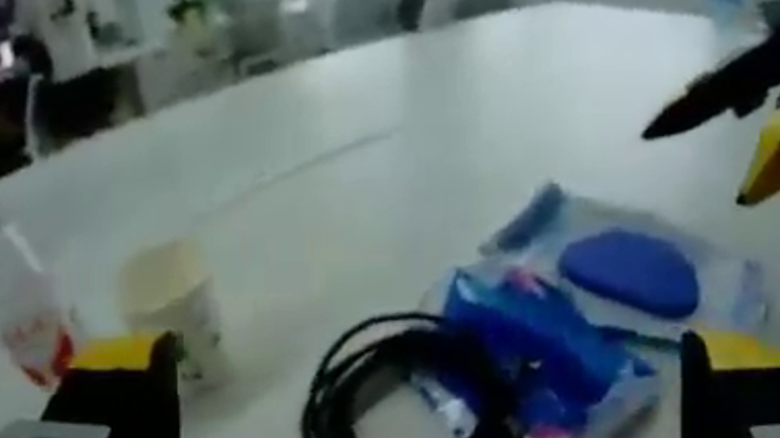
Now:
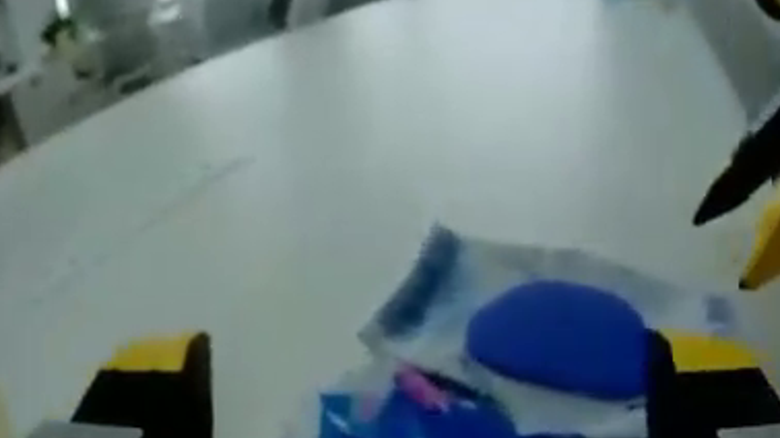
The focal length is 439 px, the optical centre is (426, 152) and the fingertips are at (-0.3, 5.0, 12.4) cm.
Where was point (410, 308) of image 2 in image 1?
[520, 234]
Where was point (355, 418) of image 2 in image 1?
[475, 289]
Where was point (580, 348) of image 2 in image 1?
[645, 276]
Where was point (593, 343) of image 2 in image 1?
[655, 277]
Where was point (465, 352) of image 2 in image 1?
[558, 269]
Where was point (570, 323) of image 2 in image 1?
[640, 261]
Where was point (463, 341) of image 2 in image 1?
[557, 262]
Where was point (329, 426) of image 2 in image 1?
[455, 291]
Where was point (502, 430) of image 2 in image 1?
[579, 318]
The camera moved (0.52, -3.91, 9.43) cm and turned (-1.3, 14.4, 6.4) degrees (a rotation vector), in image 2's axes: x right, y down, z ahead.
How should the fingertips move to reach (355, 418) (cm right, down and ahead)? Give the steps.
Match in image 1: (475, 289)
Lens distortion: too large to triangulate
Depth by eye ≈ 16.3 cm
Right of the camera ≈ -3.0 cm
Down from the camera ≈ 11.5 cm
Offset = (right, down, depth) − fingertips = (-3.0, 11.5, 16.3) − (-0.3, 5.0, 12.4) = (-2.7, 6.5, 3.9) cm
Between the fingers? no
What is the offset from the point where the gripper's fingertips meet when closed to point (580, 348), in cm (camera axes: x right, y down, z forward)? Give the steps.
Match in image 1: (645, 276)
Lens distortion: too large to triangulate
Depth by eye ≈ 21.1 cm
Right of the camera ≈ 8.4 cm
Down from the camera ≈ 10.6 cm
Offset = (right, down, depth) − fingertips = (8.4, 10.6, 21.1) − (-0.3, 5.0, 12.4) = (8.7, 5.6, 8.7) cm
Between the fingers? no
